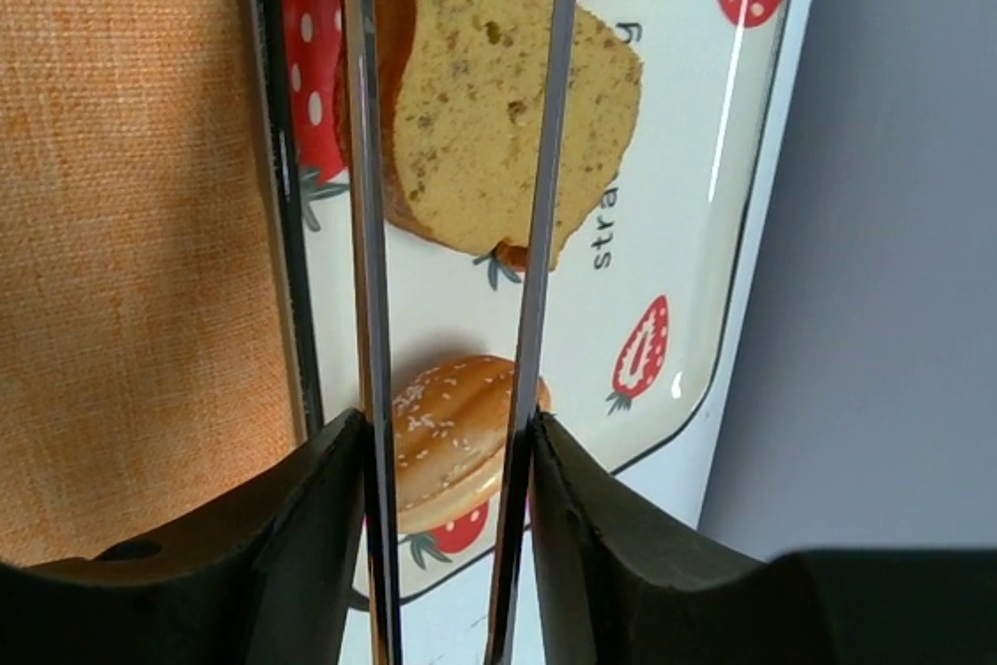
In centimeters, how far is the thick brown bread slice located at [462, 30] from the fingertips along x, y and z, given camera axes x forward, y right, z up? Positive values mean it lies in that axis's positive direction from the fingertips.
(5.1, 0.2, 10.8)
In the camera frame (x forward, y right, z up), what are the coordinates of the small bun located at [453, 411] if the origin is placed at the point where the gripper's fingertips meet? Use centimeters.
(9.6, -0.2, -0.6)
